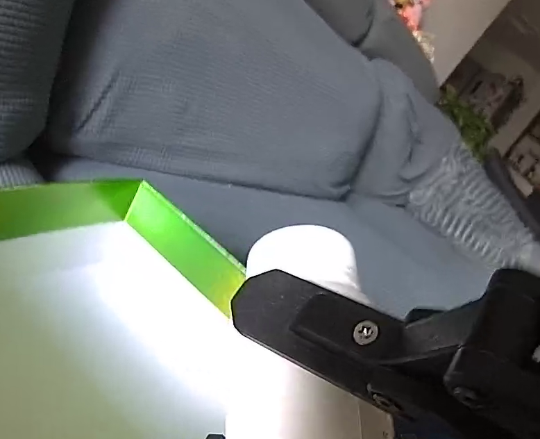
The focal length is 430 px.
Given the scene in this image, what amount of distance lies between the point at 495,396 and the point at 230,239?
16.97 inches

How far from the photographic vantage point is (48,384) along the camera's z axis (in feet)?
0.608

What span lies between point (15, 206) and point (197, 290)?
125 millimetres

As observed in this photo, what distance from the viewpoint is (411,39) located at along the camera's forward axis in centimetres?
118.9

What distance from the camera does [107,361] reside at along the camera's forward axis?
0.724ft

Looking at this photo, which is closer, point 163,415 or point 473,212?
point 163,415

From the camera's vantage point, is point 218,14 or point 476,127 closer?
point 218,14

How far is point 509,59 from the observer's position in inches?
150.54

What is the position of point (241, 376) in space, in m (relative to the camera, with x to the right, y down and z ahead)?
(-0.008, 0.040, 0.104)

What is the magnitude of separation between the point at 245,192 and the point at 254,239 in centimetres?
15.0

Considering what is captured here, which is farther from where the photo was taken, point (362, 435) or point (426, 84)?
point (426, 84)

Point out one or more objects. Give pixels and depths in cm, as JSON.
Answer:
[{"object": "green box", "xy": [177, 224], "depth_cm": 27.1}, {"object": "white plastic bottle", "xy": [303, 415], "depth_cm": 9.1}]

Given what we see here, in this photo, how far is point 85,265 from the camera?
0.269 metres

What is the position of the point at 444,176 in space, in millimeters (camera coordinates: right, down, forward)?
(554, -159, 1309)

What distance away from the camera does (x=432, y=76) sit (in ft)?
4.639

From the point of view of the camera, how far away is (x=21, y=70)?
12.69 inches

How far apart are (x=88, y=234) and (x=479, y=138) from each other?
189.5 centimetres

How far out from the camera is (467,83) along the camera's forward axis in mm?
4028
